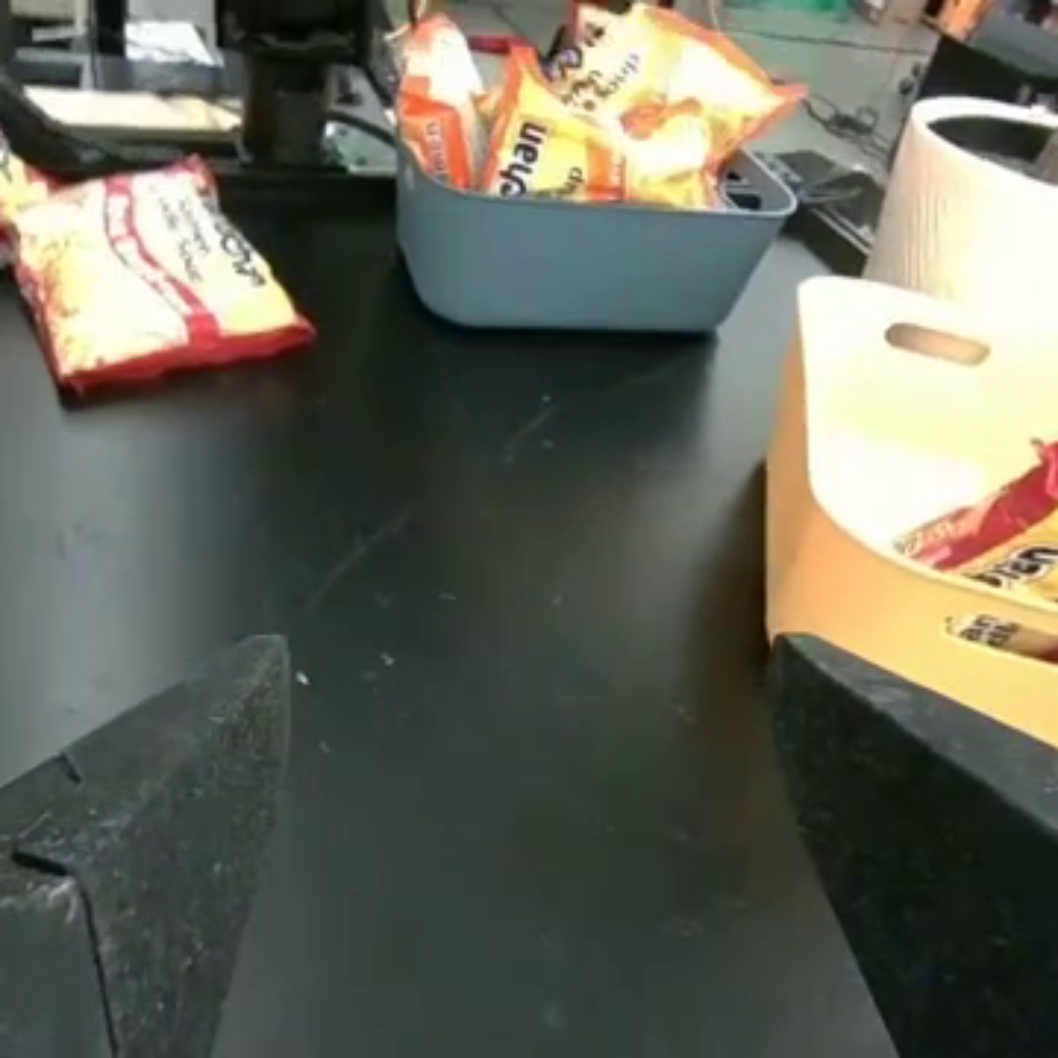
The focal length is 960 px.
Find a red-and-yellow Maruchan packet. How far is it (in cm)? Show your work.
Position in the image: (157, 295)
Opposite edges: (27, 301), (254, 251)
Span in pixels = sqrt((254 - 27)^2 + (301 - 251)^2) = 232 px
True span: about 10.4 cm
Distance from the camera = focal length * true span / span in pixels = 960 * 10.4 / 232 = 43.0 cm
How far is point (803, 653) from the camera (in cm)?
9.8
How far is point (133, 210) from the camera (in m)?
0.452
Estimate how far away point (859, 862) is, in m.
0.088
